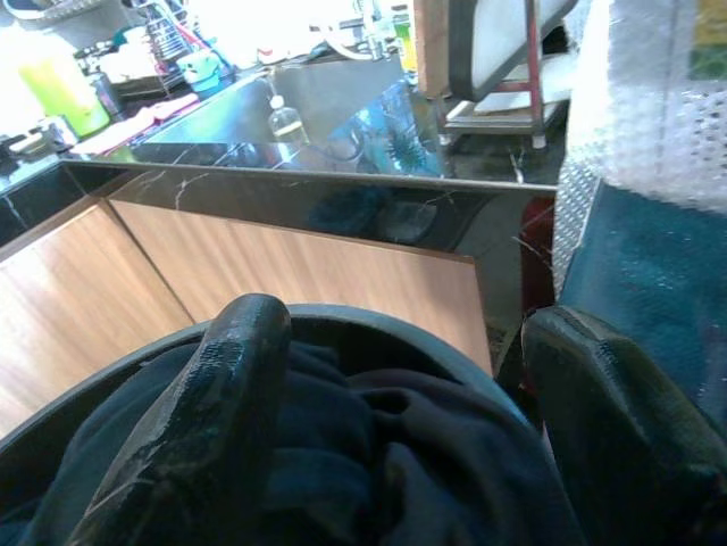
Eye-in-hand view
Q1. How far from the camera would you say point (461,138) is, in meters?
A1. approximately 0.514 meters

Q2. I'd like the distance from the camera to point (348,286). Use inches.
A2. approximately 29.2 inches

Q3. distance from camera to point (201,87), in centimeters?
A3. approximately 126.0 centimeters

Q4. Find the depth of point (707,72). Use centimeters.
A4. approximately 18.6 centimeters

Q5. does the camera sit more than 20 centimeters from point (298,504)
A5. no

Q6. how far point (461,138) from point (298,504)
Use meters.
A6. approximately 0.468 meters

